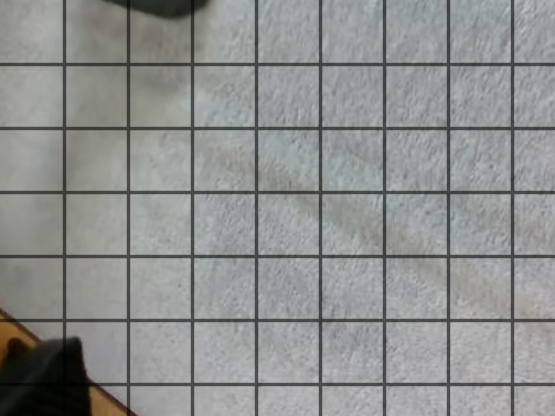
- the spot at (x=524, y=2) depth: 0.359 m
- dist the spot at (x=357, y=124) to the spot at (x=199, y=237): 0.112 m
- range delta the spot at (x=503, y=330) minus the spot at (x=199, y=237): -0.108 m
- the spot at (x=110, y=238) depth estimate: 0.507 m
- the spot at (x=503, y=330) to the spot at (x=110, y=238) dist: 0.255 m
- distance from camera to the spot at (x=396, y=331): 0.384 m
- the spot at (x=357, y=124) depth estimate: 0.410 m
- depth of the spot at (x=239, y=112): 0.456 m
